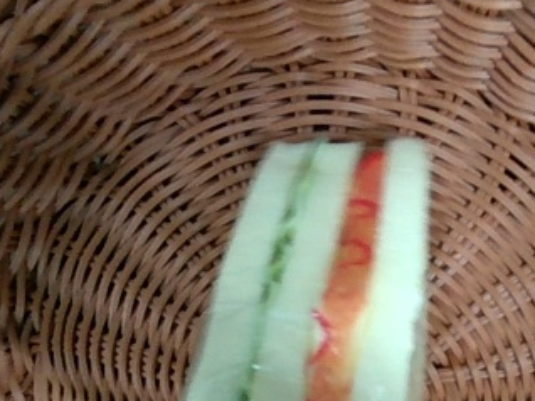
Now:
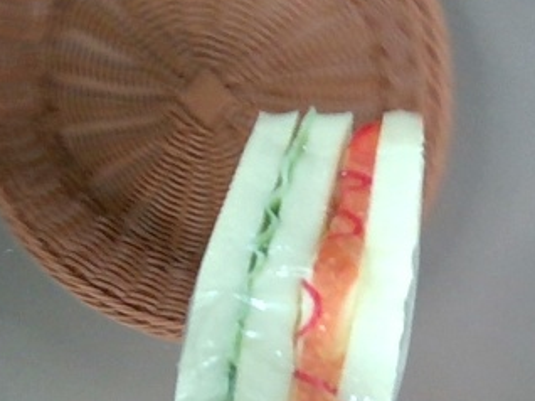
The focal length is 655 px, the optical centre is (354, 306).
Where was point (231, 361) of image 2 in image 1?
moved
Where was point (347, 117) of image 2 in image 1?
moved
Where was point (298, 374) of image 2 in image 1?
moved
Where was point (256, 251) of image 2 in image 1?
moved
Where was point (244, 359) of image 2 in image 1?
moved
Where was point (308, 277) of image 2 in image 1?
moved
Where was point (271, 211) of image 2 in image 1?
moved
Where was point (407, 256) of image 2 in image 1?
moved
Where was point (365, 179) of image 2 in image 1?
moved
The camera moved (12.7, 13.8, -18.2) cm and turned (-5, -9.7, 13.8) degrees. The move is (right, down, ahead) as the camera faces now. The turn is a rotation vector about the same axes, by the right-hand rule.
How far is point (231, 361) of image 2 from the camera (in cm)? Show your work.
In image 1: it moved, so can't triangulate
Depth ≈ 13.3 cm
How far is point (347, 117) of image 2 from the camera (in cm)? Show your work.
In image 1: it moved, so can't triangulate
Depth ≈ 16.7 cm
